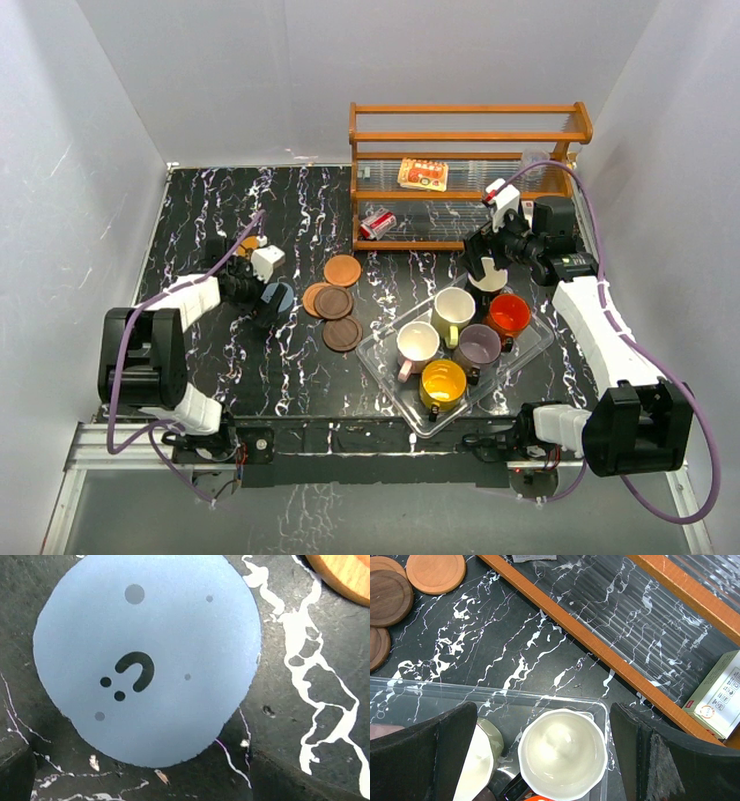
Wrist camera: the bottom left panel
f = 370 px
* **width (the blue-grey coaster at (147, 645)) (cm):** 8
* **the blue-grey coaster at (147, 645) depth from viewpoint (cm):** 14
